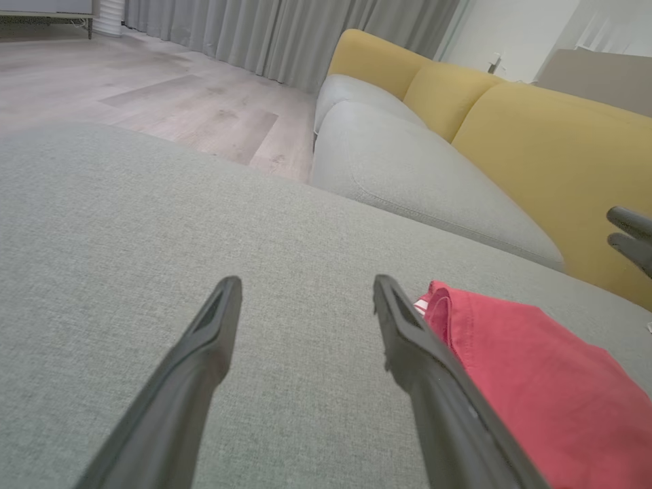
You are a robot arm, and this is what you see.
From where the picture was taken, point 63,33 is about 215.8 centimeters away.
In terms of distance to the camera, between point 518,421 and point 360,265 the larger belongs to point 360,265.
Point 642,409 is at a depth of 22.5 centimeters.
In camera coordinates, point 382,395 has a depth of 21.4 centimeters.
